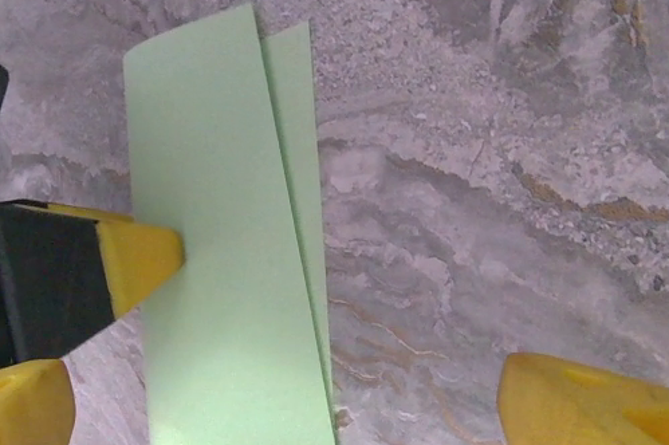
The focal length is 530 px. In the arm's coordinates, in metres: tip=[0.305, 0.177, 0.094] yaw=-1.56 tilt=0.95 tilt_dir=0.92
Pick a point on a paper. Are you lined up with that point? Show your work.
Paper: at (225, 304)
Going straight down, the gripper lands at: (493, 321)
Offset right in the picture ≈ -0.123 m
Offset up in the picture ≈ -0.007 m (measured in the arm's xy plane; from this camera angle, the point appears above the landing spot)
Picture right, in the arm's axes = (cos(yaw), sin(yaw)) = (cos(-1.56), sin(-1.56)) = (0.011, -1.000)
Picture up, in the arm's axes = (-sin(yaw), cos(yaw)) = (1.000, 0.011)
Move = offset right × picture right + offset up × picture up = -0.123 × (0.011, -1.000) + (-0.007) × (1.000, 0.011) = (-0.008, 0.123) m
New position = tip + move = (0.305, 0.177) + (-0.008, 0.123) = (0.297, 0.300) m
Distance to move = √((-0.008)² + 0.123²) = 0.123 m
Lined up (within 0.02 m)? 0.123 ≥ 0.02, so no
